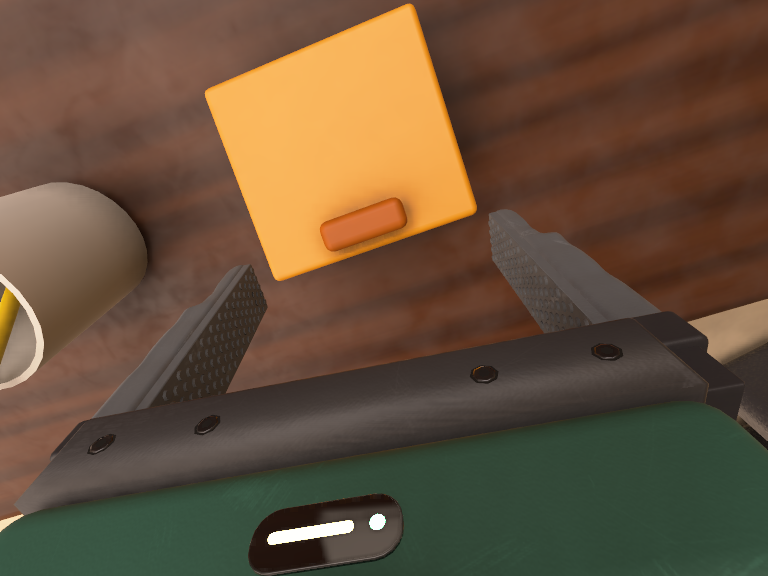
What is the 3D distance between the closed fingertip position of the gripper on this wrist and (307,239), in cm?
6.8

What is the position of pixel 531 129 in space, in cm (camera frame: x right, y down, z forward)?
(11.3, -12.2, 30.4)

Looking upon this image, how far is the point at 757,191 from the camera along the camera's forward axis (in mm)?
331

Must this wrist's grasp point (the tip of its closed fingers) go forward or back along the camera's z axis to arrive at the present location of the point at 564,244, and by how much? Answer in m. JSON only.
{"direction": "back", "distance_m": 0.055}

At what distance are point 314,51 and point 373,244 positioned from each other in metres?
0.112

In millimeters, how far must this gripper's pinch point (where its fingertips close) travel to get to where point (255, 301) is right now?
57

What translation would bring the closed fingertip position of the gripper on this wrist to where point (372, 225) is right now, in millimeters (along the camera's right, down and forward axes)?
(-1, -23, 34)

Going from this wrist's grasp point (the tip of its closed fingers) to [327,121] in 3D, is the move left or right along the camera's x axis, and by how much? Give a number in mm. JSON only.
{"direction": "left", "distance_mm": 27}

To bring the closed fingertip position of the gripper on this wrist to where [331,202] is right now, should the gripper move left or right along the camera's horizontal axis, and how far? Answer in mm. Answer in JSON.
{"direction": "left", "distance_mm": 26}

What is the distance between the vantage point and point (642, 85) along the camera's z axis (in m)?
0.292

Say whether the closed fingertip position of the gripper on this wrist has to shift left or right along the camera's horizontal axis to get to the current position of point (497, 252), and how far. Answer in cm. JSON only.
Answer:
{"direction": "right", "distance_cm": 5.5}

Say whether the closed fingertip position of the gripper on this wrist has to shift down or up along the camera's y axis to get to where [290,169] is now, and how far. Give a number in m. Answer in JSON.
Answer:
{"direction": "up", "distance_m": 0.057}

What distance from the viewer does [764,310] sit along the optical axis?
1.301 metres

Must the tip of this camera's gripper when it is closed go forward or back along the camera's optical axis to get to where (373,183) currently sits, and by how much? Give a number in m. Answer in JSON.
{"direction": "forward", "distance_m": 0.043}

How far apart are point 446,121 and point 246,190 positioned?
123 millimetres

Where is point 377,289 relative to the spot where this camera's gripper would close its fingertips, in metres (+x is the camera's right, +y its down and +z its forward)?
(-0.001, 0.014, 0.177)

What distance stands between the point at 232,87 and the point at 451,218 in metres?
0.147

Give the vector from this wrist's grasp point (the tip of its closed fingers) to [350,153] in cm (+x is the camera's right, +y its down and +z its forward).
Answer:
(-1.4, -6.5, 4.2)

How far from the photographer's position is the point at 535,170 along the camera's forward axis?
0.318 m

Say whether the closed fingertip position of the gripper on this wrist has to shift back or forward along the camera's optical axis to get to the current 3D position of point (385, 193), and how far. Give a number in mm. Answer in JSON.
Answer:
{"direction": "forward", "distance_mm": 44}
